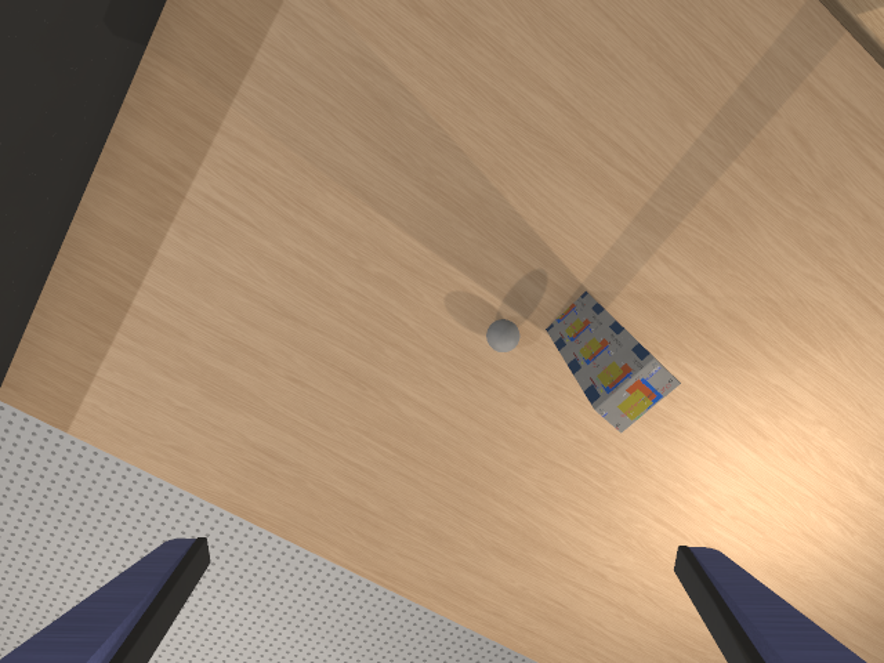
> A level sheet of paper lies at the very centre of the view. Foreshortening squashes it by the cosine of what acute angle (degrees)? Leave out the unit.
21
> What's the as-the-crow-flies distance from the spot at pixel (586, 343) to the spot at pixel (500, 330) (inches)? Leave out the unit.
4.3
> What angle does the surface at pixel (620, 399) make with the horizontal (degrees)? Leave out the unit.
1
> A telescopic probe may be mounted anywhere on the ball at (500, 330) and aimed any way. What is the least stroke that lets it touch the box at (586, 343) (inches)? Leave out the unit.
1.5
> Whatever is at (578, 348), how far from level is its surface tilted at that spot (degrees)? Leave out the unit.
90
